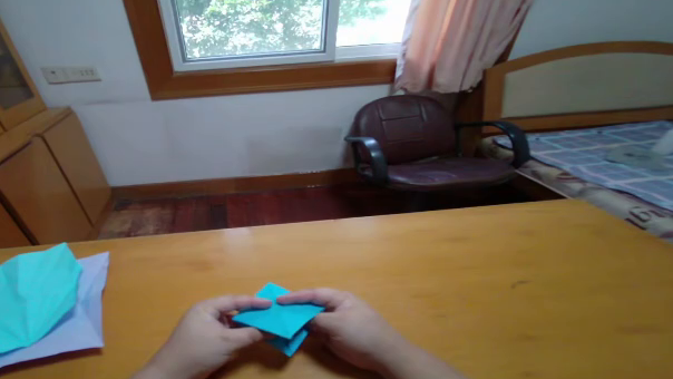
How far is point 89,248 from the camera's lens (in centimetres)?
49.0

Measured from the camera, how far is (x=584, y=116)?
6.614ft

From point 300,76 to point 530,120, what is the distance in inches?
44.27

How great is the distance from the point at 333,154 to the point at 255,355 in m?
1.665

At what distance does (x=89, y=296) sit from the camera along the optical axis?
1.331ft

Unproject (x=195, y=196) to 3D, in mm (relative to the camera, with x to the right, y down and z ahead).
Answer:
(-802, 54, 1862)

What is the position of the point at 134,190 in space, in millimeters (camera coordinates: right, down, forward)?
(-1135, 9, 1759)

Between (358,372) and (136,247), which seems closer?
(358,372)

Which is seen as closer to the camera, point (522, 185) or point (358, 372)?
point (358, 372)

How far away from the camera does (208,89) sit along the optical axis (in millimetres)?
1555

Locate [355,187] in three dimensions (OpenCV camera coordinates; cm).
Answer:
(8.5, -1.7, 209.2)

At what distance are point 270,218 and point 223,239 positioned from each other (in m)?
1.263

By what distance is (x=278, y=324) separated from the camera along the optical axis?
0.343 m

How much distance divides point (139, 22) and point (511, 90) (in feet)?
5.541

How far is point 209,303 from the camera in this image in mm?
343

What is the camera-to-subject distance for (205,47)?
15.243 ft

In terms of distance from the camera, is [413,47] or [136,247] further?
[413,47]

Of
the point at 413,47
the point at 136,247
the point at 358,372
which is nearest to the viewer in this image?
the point at 358,372

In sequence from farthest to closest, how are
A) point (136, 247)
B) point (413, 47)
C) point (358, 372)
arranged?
point (413, 47) > point (136, 247) > point (358, 372)

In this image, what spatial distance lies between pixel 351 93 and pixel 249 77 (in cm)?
54.3

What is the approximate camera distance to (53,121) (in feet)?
3.864

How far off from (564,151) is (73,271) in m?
1.894

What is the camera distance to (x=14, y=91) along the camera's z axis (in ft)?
4.253
